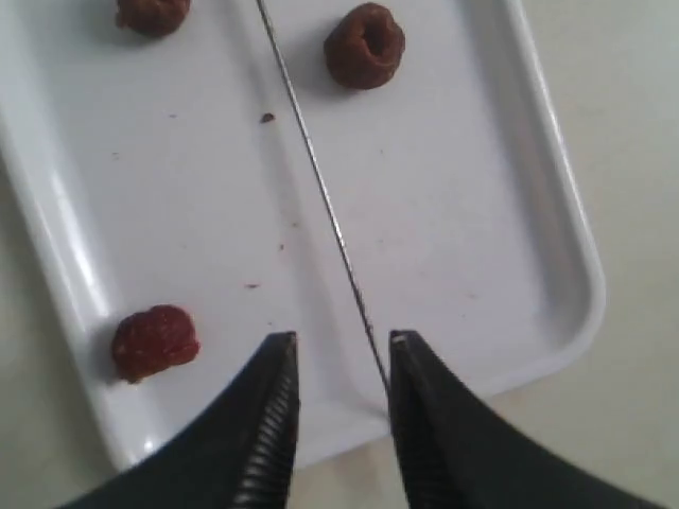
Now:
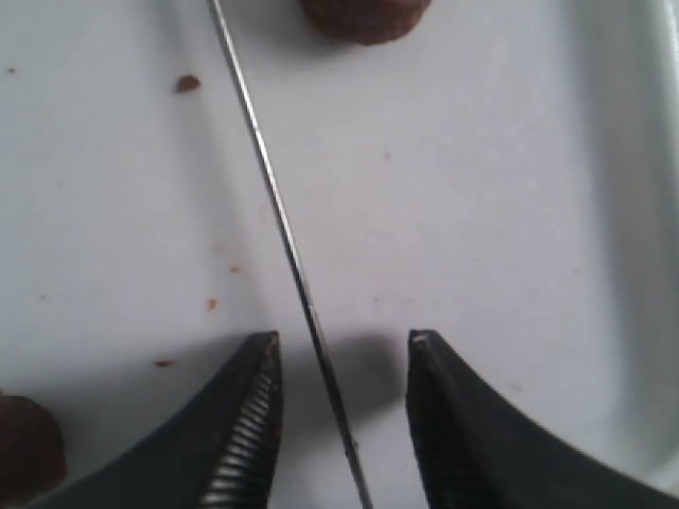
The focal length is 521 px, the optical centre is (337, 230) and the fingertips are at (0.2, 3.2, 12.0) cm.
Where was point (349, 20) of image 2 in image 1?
[355, 77]
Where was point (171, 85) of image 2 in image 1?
[256, 119]
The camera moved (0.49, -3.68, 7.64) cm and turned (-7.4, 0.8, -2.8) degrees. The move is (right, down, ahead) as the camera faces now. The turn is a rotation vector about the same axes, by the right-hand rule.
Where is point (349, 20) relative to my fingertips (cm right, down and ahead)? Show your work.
Match in image 1: (355, 77)
Lens distortion: small, but the point shifts too little to triangulate reliably
Estimated depth ≈ 10.0 cm
Right of the camera = (x - centre x) × depth / focal length = (349 - 337) × 10.0 / 521 = 0.2 cm
Down from the camera = (y - centre y) × depth / focal length = (20 - 230) × 10.0 / 521 = -4.0 cm
From the fingertips = (right, down, depth) - fingertips = (0.2, -4.0, 10.0) - (0.2, 3.2, 12.0) = (0.0, -7.2, -2.0) cm
Between the fingers? no
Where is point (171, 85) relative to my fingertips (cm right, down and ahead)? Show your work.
Match in image 1: (256, 119)
Lens distortion: small
Corrected for the turn = (256, 119) rotated by (7.4, -0.8, 2.8) degrees = (253, 42)
Shift in x = 253 - 171 = 82 px
Pixels from centre = 253 - 337 = -84 px
Depth = (focal length × move right - pixels from centre × move ahead) / shift = (521 × 0.49 - (-84) × 7.64) / 82 = (255.29 - (-641.76)) / 82 = 897.05 / 82 = 10.9 cm
Right of the camera = (x - centre x) × depth / focal length = (171 - 337) × 10.9 / 521 = -3.5 cm
Down from the camera = (y - centre y) × depth / focal length = (85 - 230) × 10.9 / 521 = -3.0 cm
From the fingertips = (right, down, depth) - fingertips = (-3.5, -3.0, 10.9) - (0.2, 3.2, 12.0) = (-3.7, -6.2, -1.1) cm
Between the fingers? no
